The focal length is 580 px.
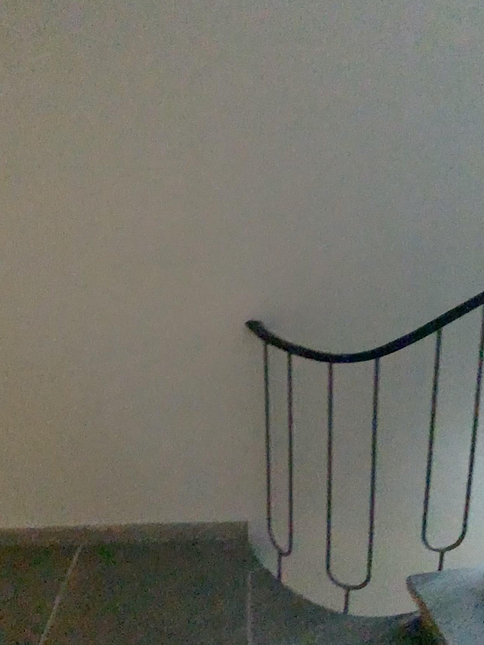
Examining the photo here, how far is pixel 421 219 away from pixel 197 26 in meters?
0.96

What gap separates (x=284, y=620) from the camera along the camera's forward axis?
1925 mm

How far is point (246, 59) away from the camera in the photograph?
1840mm

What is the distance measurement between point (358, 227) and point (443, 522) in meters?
1.23

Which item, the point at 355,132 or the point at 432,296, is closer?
the point at 355,132

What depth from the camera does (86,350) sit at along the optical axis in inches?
83.7

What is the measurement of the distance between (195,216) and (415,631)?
1545 millimetres

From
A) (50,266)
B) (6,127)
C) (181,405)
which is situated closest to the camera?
(6,127)

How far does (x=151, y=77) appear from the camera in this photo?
1854mm

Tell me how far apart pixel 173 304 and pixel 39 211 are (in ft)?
1.82

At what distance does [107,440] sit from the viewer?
2.23 m

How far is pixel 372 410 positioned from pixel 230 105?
1.21 m

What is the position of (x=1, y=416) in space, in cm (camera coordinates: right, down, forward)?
(-92, 36, 220)

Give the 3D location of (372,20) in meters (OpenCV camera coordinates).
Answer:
(0.41, -0.94, 1.81)

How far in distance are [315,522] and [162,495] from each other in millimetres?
626

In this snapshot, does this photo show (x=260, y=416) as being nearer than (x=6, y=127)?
No

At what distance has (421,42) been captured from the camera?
6.00 feet

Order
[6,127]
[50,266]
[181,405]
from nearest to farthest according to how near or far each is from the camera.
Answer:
[6,127]
[50,266]
[181,405]

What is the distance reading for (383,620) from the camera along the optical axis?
1924 mm

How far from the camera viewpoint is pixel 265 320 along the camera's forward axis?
6.89ft

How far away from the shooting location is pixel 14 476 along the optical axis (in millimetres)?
2277

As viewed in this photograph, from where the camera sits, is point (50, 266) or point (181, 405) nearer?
point (50, 266)

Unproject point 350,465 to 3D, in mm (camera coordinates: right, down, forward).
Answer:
(426, 562, 2290)
